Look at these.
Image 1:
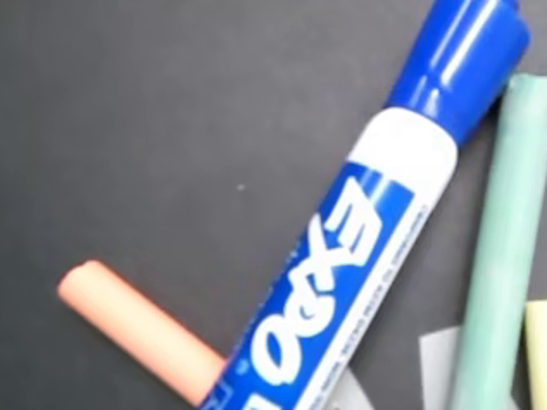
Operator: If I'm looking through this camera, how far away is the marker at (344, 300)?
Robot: 9.0 cm or so.
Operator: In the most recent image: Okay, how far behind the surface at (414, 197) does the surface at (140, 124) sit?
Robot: The surface at (140, 124) is 3.7 cm farther back.
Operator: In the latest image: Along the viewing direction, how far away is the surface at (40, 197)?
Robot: Roughly 13.3 cm.
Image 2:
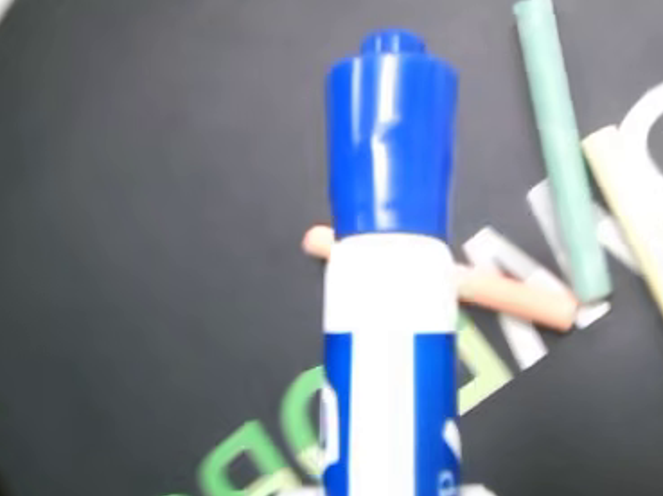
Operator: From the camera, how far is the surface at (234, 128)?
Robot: Depth: 20.7 cm.
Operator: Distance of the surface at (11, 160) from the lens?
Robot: It's 25.3 cm away.
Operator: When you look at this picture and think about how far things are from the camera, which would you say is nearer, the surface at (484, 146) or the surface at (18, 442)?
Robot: The surface at (484, 146), it seems.
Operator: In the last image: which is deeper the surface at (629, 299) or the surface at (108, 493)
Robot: The surface at (108, 493).
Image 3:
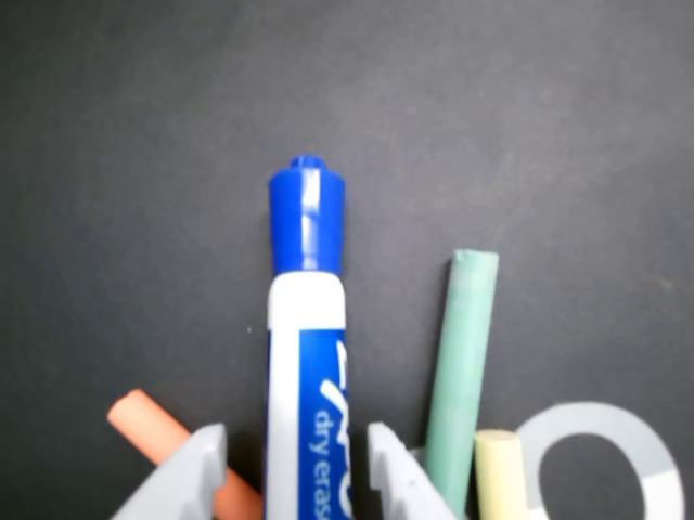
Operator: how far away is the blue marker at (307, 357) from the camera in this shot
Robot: I'd estimate 7.0 cm.
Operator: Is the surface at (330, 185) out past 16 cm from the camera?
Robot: no
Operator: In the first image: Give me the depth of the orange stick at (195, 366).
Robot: The orange stick at (195, 366) sits about 11.2 cm away.
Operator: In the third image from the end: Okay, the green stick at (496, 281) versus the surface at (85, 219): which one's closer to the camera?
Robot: The green stick at (496, 281), it seems.
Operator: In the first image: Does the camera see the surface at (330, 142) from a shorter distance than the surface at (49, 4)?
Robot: yes
